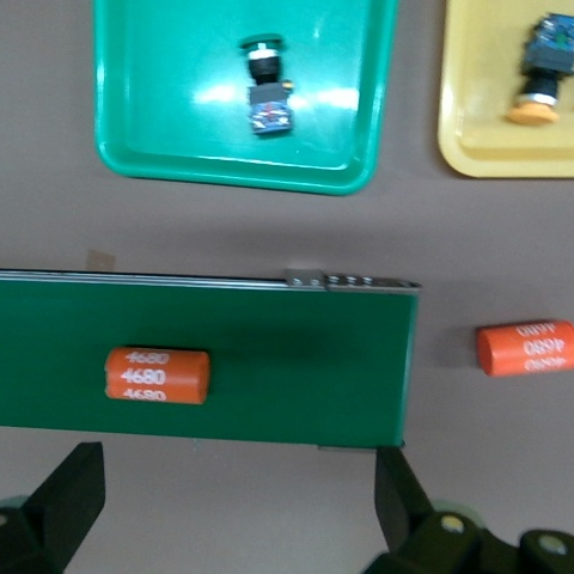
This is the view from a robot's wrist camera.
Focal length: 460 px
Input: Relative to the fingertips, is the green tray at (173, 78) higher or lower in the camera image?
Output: Higher.
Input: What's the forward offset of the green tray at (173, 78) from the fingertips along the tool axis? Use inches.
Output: 11.2 in.
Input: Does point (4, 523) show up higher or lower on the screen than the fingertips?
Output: Lower.
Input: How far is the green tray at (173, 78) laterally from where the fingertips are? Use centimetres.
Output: Left by 7.8 cm.
